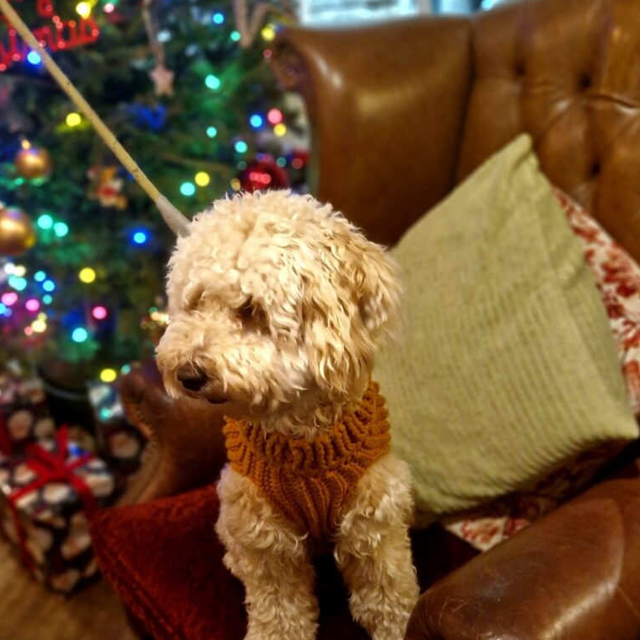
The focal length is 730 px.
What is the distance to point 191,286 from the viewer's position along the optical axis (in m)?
0.82

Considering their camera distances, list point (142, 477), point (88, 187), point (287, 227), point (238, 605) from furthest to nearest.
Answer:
1. point (88, 187)
2. point (142, 477)
3. point (238, 605)
4. point (287, 227)

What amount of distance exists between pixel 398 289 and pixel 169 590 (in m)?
0.62

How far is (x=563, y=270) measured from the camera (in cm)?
112

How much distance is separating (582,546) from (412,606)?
0.81ft

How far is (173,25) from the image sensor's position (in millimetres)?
1976

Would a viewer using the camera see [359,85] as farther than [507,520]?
Yes

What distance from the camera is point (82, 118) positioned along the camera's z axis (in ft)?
6.08

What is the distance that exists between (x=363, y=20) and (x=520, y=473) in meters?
1.02

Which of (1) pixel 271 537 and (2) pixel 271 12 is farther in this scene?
(2) pixel 271 12

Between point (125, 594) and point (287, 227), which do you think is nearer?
point (287, 227)

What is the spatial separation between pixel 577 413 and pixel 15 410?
147 cm

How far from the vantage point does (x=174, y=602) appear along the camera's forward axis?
1.10 meters

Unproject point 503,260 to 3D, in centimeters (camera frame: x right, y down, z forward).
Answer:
(29, -9, 116)

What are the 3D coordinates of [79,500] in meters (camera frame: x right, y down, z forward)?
(-0.57, 0.43, 1.70)

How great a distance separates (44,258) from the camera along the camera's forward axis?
6.38 ft

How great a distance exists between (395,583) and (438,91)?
997 mm

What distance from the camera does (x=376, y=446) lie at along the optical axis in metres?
0.94

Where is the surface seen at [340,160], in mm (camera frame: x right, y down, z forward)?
(41, -321, 1492)

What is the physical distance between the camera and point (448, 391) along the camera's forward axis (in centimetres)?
114

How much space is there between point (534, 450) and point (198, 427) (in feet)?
1.89

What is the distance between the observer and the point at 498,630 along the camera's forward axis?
780mm

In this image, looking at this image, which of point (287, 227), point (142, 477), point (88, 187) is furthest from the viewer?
point (88, 187)
